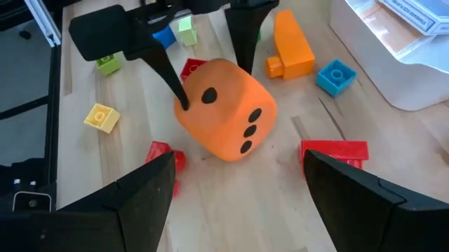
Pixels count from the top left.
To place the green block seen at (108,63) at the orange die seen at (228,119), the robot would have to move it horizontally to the right in the image.
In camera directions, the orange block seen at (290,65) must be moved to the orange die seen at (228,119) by 78 millimeters to the left, 68 millimeters down and 72 millimeters back.
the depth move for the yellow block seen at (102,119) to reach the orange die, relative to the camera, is closer
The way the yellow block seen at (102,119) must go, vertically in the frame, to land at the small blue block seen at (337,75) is up.
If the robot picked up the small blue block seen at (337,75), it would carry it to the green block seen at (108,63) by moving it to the left in the frame.
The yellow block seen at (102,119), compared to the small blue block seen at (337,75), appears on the left side in the image.
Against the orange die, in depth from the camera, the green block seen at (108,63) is farther.
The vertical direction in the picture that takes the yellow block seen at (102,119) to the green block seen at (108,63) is up.
